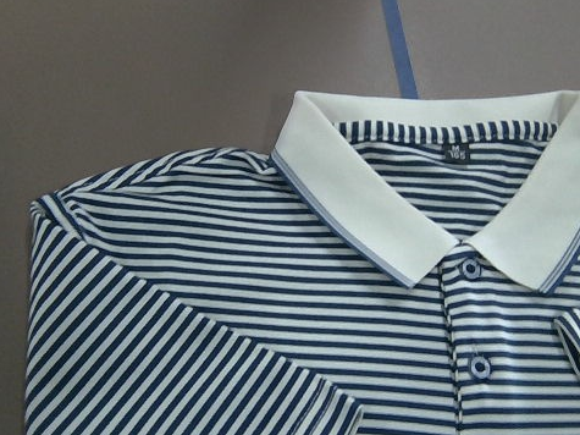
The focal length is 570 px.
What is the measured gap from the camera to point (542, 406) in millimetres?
263

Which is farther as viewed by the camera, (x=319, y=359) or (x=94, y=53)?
(x=94, y=53)

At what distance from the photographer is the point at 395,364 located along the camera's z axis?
26.6 cm

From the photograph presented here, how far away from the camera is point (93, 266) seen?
0.273 m

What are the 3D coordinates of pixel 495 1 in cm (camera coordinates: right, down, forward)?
(13.8, -14.5, 38.2)

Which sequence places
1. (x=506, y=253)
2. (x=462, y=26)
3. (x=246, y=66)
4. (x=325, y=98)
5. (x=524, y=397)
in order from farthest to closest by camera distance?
(x=462, y=26), (x=246, y=66), (x=325, y=98), (x=506, y=253), (x=524, y=397)

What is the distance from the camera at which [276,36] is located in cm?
35.3

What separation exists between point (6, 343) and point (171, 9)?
0.214 m

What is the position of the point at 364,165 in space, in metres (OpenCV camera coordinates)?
(0.040, -0.028, 0.302)

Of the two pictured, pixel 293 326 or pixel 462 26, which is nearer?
pixel 293 326

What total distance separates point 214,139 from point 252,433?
0.157 m

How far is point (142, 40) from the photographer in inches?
13.47

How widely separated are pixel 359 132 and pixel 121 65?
14.3 cm

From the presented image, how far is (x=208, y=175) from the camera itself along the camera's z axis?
303 mm

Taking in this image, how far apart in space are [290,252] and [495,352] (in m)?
0.112

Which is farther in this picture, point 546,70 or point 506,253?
point 546,70

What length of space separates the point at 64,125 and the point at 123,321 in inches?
4.71

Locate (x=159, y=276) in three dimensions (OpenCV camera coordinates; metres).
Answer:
(-0.064, 0.029, 0.278)

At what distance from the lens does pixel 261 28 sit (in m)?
0.354

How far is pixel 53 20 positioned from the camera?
13.47 inches

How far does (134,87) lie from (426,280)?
195 mm

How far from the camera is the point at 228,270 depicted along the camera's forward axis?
0.926 ft

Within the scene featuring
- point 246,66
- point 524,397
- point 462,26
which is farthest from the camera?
point 462,26
